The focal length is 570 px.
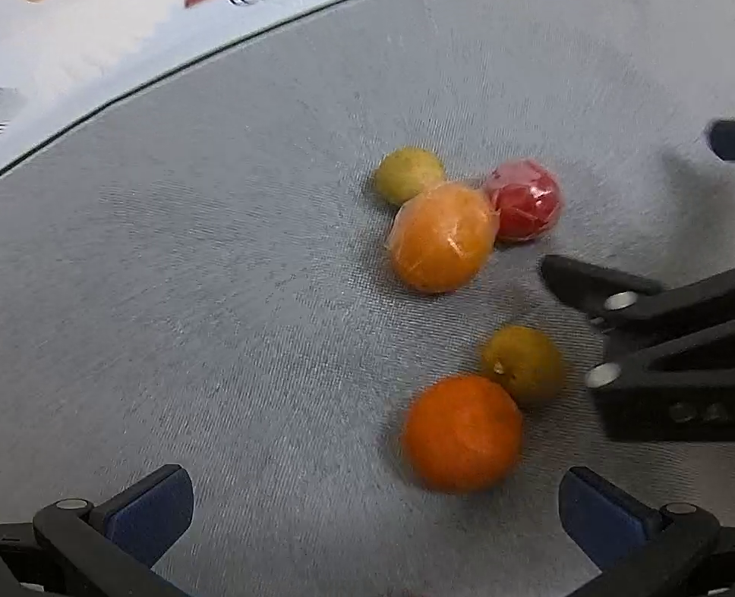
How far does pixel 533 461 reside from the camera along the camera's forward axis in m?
0.171

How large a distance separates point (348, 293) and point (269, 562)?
9.7cm

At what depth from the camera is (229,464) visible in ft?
0.581

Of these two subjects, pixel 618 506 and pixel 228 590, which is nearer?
pixel 618 506

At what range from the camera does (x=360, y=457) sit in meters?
0.176

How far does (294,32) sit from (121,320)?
176mm

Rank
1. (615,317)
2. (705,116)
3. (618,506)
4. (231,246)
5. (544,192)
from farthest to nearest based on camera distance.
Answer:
1. (705,116)
2. (231,246)
3. (544,192)
4. (615,317)
5. (618,506)

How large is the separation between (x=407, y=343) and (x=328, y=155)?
3.62 inches

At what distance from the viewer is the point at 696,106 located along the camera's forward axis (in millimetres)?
242

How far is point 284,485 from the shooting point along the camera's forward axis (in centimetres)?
17.3

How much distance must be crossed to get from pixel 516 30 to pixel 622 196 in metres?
0.116

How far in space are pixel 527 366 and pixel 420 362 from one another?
0.122 feet

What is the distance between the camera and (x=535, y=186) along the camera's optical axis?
7.75 inches

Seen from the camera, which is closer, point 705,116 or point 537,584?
point 537,584

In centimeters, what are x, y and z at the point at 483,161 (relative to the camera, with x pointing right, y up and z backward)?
(4.8, 5.8, -22.9)

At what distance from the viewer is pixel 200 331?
0.201 metres

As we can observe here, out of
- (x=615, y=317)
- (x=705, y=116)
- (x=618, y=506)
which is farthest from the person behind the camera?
(x=705, y=116)

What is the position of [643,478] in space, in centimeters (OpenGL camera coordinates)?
(9.1, -5.9, -16.5)

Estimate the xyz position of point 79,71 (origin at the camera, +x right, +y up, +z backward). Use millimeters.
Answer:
(-166, 134, -279)

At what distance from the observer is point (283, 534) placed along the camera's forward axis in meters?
0.166

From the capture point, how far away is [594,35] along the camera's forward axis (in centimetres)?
26.8

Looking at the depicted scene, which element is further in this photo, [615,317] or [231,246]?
[231,246]

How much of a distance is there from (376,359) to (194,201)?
10.4 cm
